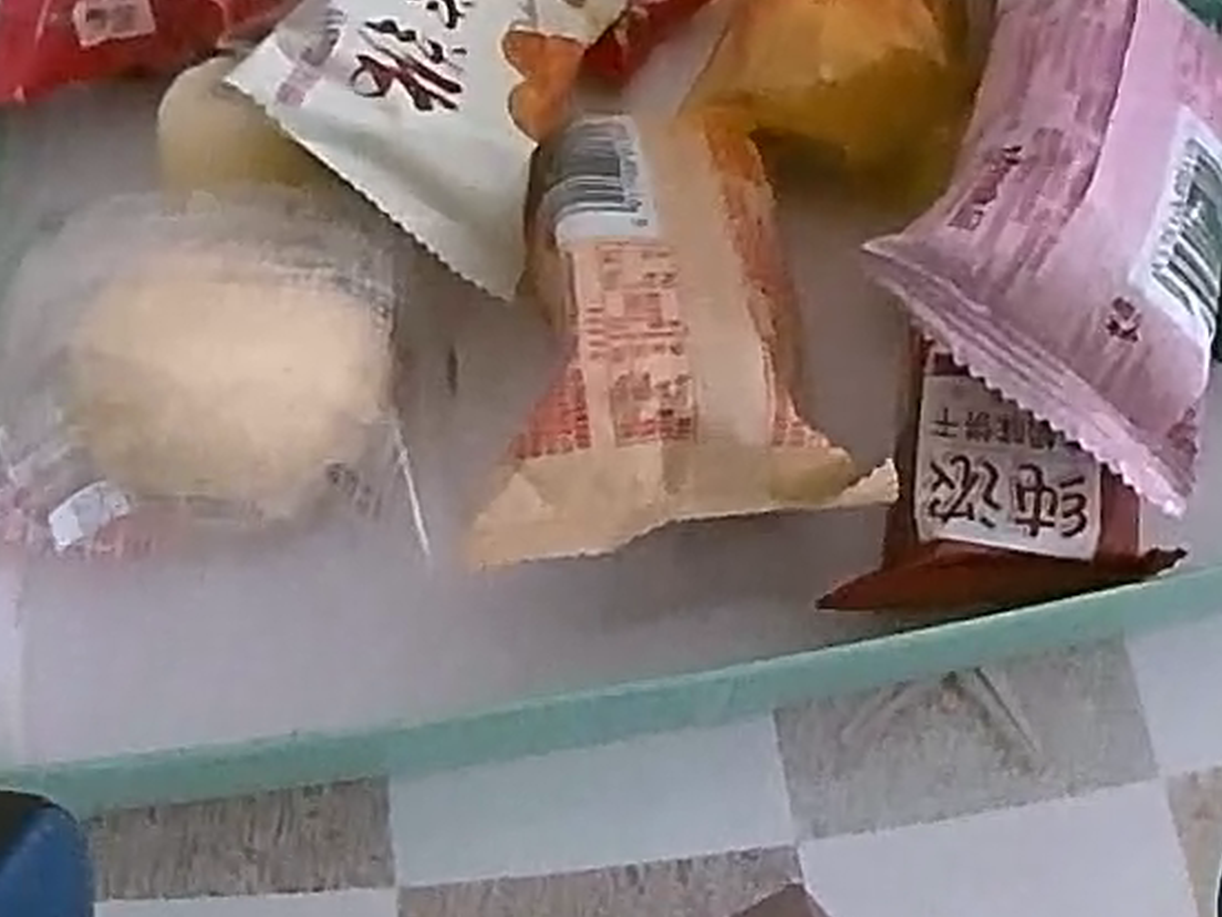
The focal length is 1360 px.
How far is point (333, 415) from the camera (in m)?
0.218
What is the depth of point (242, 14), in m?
0.267
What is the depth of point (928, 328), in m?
0.203
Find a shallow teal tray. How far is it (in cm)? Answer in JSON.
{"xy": [623, 718], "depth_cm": 21.2}
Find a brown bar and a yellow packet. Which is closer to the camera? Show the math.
Brown bar: at (1010, 519), depth: about 21.5 cm
Yellow packet: at (833, 9), depth: about 24.0 cm
Comparison: 21.5 < 24.0
Closer: brown bar
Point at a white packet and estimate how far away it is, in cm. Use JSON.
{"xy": [435, 76], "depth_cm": 23.2}
